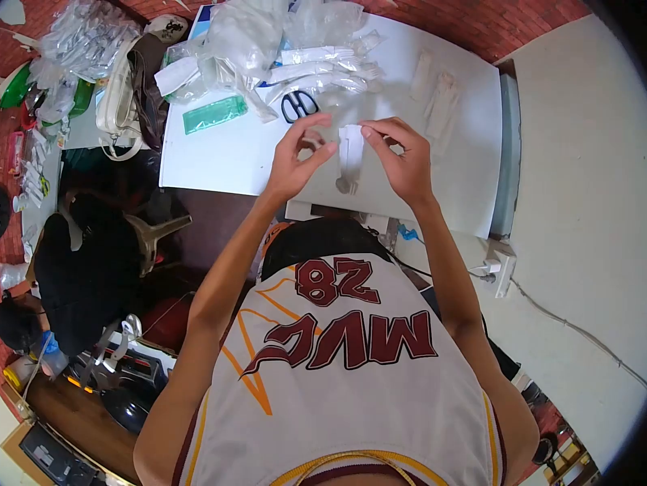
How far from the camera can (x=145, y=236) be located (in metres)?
0.931

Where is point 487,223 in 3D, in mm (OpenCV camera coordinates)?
(505, -59, 640)

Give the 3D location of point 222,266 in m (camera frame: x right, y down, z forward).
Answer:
(-0.160, 0.038, 0.370)

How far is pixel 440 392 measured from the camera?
6.62 inches

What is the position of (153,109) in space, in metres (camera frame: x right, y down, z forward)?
(-0.460, -0.379, 0.495)

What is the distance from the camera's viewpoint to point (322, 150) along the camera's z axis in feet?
1.126

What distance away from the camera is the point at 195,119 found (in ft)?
1.631

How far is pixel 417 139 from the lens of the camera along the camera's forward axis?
0.306 m

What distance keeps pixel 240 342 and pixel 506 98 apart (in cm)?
94.6

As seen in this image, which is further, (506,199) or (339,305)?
(506,199)

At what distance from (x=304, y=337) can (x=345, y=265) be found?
15.9cm

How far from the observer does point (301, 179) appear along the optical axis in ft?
1.173

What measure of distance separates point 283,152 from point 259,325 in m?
0.251

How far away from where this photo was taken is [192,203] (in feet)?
4.347

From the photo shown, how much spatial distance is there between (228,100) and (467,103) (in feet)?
2.139

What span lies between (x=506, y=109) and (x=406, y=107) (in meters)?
0.393

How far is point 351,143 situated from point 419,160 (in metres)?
0.112

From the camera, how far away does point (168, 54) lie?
1.309 feet

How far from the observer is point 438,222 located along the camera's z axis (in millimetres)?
340
